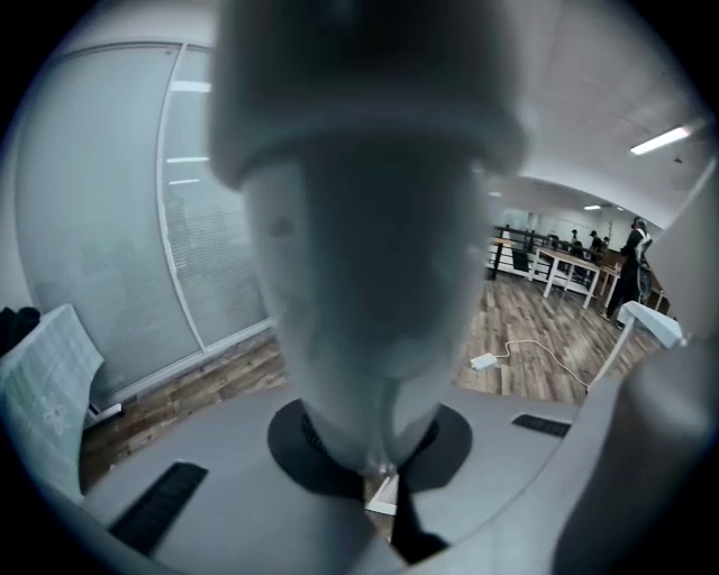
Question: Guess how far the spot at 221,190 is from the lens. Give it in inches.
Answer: I'd say 34.0in.

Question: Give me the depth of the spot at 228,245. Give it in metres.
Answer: 1.020m from the camera.

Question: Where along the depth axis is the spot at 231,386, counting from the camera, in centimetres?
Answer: 83.4cm or so.

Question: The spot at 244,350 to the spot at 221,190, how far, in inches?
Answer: About 47.2in, straight-line.

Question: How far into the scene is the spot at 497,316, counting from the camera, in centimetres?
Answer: I'd say 162.4cm.

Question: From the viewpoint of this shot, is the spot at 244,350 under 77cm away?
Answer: No.

